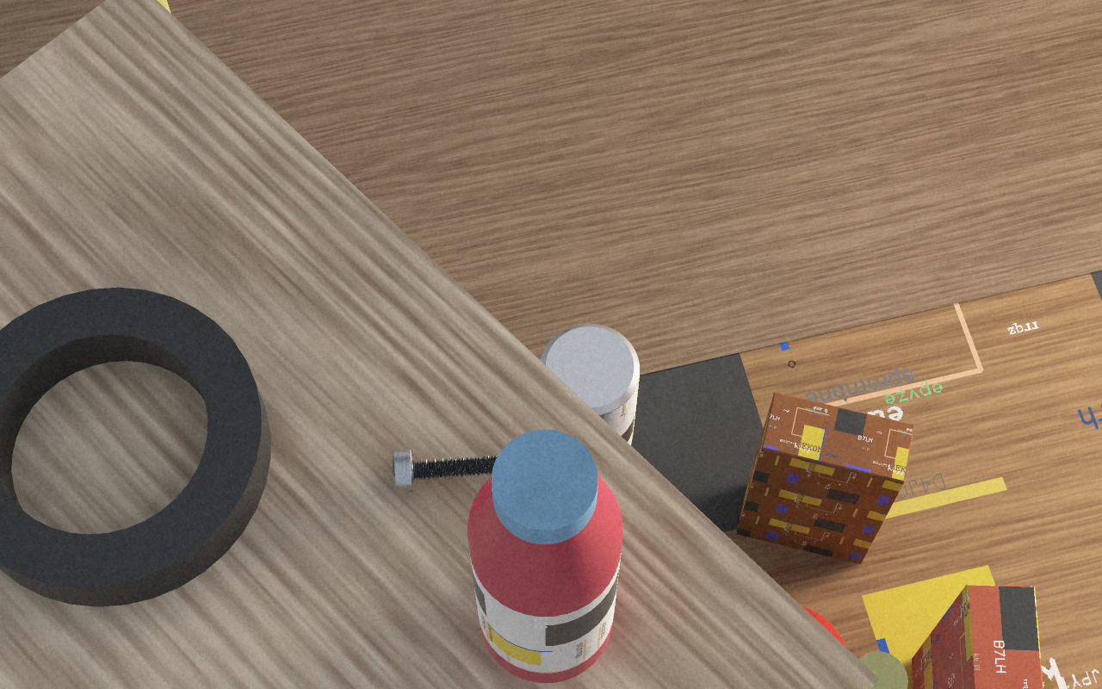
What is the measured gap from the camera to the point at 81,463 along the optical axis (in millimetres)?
660

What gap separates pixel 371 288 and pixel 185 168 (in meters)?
0.092

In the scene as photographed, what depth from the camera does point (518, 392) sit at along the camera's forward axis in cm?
67.2

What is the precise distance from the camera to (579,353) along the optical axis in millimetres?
1183

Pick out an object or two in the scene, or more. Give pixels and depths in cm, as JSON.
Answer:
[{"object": "box", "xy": [824, 477], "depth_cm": 112.2}]

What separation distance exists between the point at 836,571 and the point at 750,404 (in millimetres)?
136

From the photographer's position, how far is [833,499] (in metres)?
1.151

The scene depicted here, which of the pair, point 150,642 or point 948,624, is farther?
point 948,624

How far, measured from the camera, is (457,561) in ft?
2.116

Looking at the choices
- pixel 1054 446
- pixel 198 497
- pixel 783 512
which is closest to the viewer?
pixel 198 497

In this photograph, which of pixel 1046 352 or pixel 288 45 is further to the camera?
pixel 288 45

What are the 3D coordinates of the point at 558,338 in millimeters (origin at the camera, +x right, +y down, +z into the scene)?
(5, -4, 1187)

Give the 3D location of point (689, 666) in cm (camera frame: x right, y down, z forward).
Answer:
(4.8, 11.2, 62.9)

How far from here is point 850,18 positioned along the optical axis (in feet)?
7.202

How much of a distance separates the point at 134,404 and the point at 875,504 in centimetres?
59.8

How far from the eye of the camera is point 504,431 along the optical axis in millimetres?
665

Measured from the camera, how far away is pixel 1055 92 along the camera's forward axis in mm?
2152

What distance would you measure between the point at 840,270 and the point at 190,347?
1.479 meters
